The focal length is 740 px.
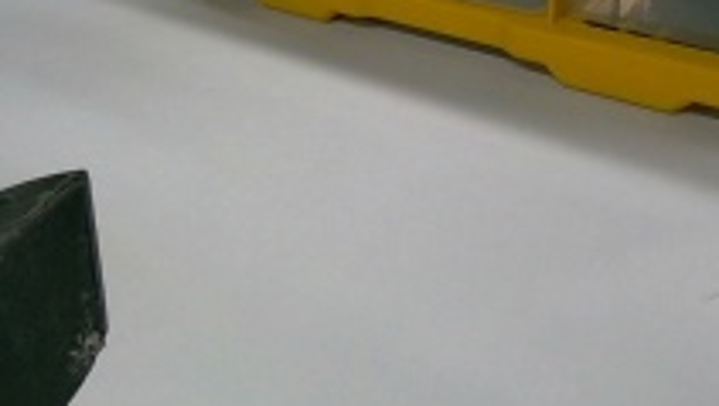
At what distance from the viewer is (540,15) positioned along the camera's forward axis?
12.55 inches

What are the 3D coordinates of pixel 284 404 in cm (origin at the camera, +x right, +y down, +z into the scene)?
(-2.0, 5.3, 20.4)

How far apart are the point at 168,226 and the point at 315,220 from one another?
5.3 cm

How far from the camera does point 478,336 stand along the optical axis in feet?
0.700

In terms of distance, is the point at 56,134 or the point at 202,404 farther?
the point at 56,134

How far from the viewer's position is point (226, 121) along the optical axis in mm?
327

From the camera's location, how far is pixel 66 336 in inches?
3.40

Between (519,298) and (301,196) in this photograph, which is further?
(301,196)

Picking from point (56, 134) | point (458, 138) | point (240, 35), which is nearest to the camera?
point (458, 138)

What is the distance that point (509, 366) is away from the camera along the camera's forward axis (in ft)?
0.670

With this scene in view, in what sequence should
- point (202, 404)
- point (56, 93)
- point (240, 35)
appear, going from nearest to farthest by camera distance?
point (202, 404)
point (56, 93)
point (240, 35)

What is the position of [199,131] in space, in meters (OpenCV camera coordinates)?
(-0.069, -0.031, 0.322)

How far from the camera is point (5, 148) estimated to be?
1.086 ft

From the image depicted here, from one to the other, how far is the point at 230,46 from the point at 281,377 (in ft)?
0.737

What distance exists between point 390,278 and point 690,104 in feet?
0.497

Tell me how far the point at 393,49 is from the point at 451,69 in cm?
3.8

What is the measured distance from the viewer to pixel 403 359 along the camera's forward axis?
210 millimetres

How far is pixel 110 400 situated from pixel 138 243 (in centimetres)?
6.8

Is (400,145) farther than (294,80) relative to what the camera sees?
No

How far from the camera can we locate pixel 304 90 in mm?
341

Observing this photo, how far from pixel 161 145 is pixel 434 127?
0.116m

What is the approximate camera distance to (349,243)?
0.828 ft

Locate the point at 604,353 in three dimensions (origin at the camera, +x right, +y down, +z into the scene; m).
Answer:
(0.067, 0.041, 0.203)
